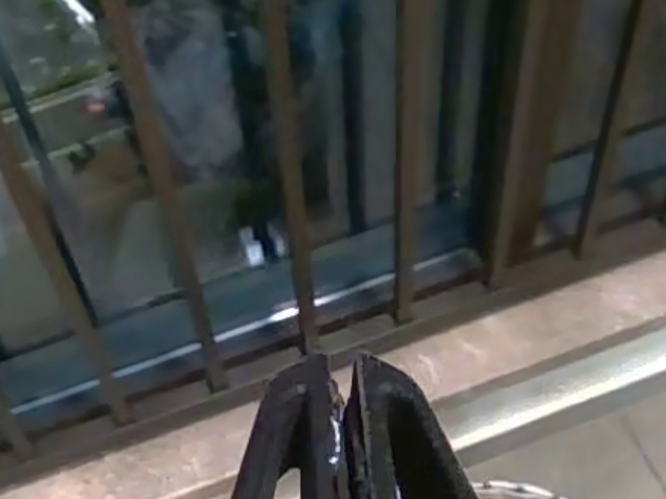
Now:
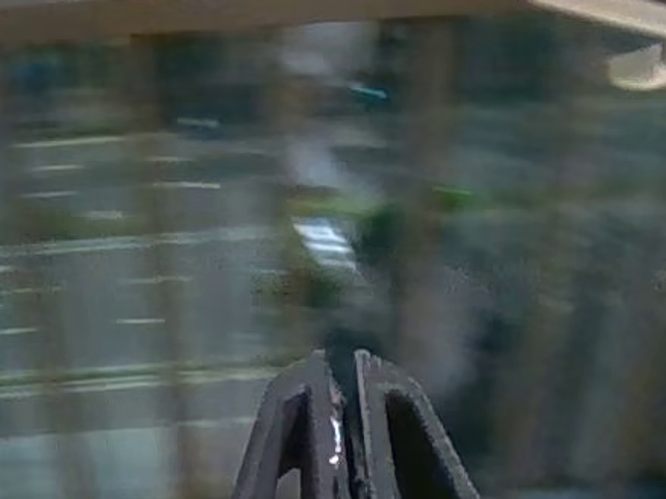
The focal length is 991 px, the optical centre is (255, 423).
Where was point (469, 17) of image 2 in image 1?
out of view
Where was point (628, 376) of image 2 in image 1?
[403, 122]
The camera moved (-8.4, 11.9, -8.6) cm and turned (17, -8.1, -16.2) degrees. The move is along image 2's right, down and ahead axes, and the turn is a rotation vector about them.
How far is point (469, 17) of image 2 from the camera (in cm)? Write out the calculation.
Match in image 1: out of view, so can't triangulate
Estimated depth ≈ 83.4 cm
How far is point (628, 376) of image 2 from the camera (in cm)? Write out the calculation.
Match in image 1: (403, 122)
Lens distortion: small
Without the rotation = (403, 122) rotated by (-17, 8.1, 16.2) degrees = (579, 489)
Parallax in y = 489 - 376 = 113 px
Pixels from centre = 489 - 423 = 66 px
Depth = (focal length * move down - pixels from centre * move ahead) / parallax = (991 * 11.9 - 66 * (-8.6)) / 113 = (11792.9 - (-567.6)) / 113 = 12360.5 / 113 = 109.4 cm
